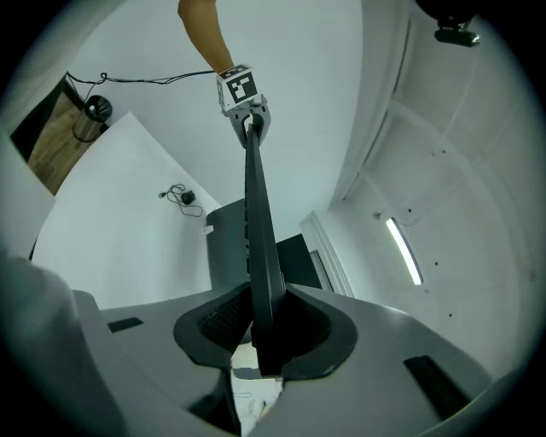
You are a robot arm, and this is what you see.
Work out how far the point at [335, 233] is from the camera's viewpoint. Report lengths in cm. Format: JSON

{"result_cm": 312.0}

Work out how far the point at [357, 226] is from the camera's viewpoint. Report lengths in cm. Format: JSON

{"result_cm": 303.0}

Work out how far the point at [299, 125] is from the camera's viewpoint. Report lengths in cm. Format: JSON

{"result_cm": 118.6}

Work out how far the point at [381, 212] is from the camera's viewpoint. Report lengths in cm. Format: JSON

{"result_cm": 235.7}

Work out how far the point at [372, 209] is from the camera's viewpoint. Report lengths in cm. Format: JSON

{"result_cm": 262.6}

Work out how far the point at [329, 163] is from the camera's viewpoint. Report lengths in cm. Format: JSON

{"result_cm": 188.8}

